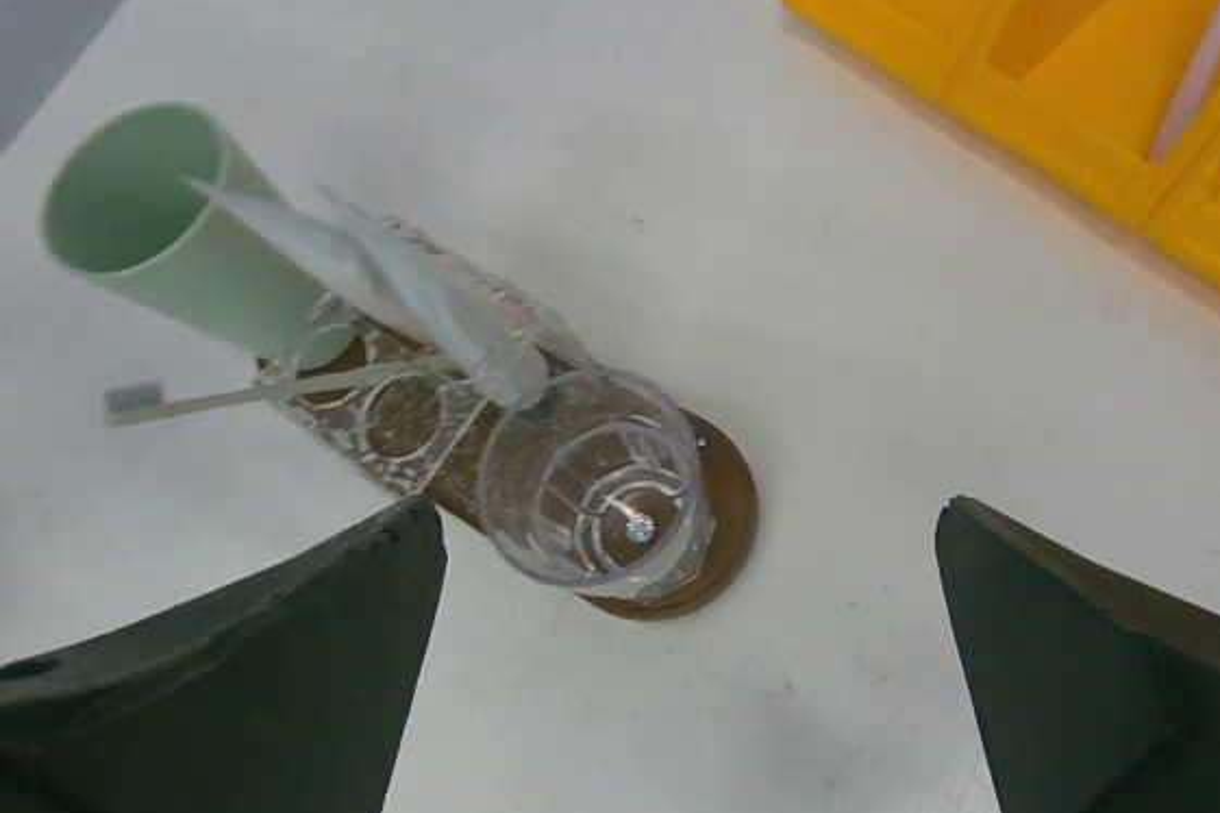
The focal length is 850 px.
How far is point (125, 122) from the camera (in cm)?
36.4
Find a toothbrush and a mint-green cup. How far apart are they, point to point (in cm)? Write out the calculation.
Toothbrush: pixel (1205, 61), depth: about 40.8 cm
Mint-green cup: pixel (127, 224), depth: about 38.1 cm
Offset in the image plane: about 51.5 cm
Depth offset = 40.8 - 38.1 = 2.7 cm
Straight-line distance = sqrt(offset in the image plane^2 + depth offset^2) = sqrt(51.5^2 + 2.7^2) = 51.6 cm
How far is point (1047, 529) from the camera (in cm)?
38.2
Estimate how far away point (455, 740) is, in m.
0.40
